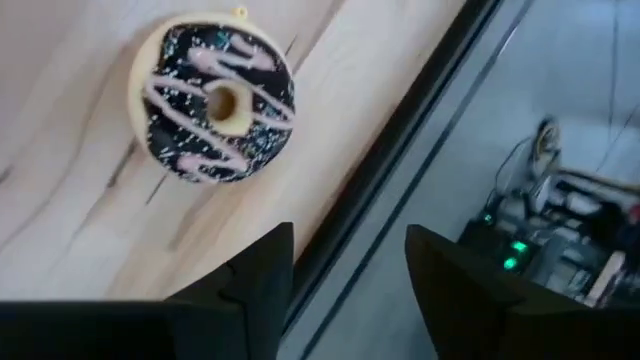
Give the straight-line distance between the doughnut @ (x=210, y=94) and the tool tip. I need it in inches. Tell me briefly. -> Looks like 3.7 inches.
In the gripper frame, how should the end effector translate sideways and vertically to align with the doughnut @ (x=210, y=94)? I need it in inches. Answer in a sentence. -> It's 2.4 inches left and 1.6 inches up.
